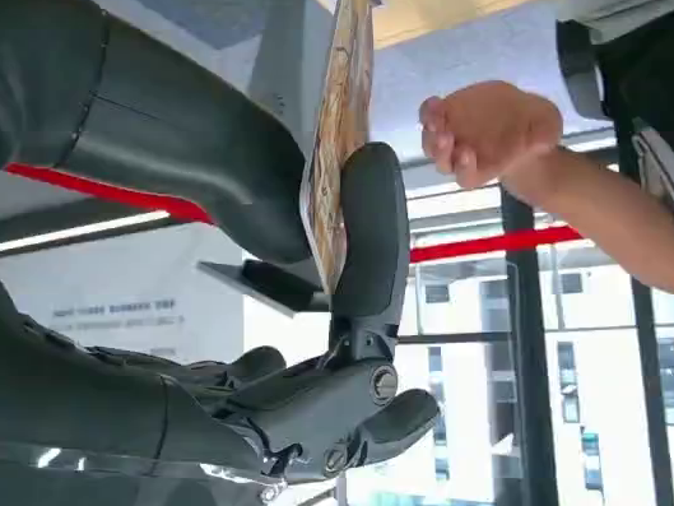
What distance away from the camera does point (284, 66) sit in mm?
1443

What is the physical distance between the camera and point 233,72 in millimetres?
2313

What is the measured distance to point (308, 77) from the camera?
1.415m

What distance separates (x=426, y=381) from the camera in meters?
3.729

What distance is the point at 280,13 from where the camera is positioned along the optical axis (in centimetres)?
149.6

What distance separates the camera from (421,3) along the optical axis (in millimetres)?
563

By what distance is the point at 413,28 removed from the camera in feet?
1.965

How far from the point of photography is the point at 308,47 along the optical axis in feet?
4.708

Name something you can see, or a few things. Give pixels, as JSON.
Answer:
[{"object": "card", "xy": [339, 115]}]
